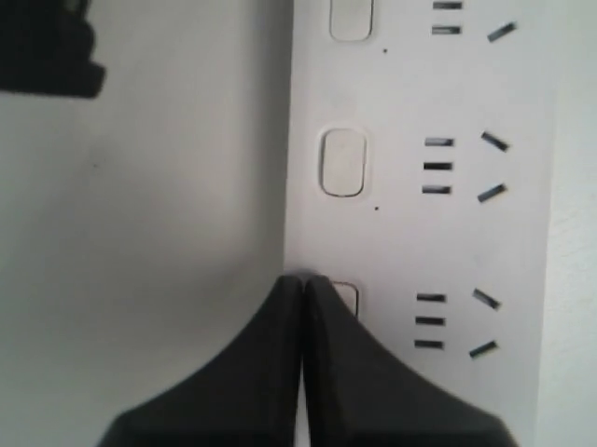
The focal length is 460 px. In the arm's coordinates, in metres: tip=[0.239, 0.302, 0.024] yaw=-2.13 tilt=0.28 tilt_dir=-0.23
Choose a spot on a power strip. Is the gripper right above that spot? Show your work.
Power strip: at (422, 114)
Going straight down, the gripper lands at: (309, 287)
Gap right in the image ≈ 0.029 m
Gap up in the image ≈ 0.056 m
Image right, in the arm's axes = (cos(yaw), sin(yaw)) = (cos(-2.13), sin(-2.13)) = (-0.531, -0.848)
Image up, in the arm's axes = (-sin(yaw), cos(yaw)) = (0.848, -0.531)
Move = gap right × image right + gap up × image up = 0.029 × (-0.531, -0.848) + 0.056 × (0.848, -0.531) = (0.032, -0.054) m
Target = tip + move = (0.239, 0.302) + (0.032, -0.054) = (0.271, 0.248) m
Length of the move = √(0.032² + (-0.054)²) = 0.063 m
Lined up (within 0.02 m)? 0.063 ≥ 0.02, so no
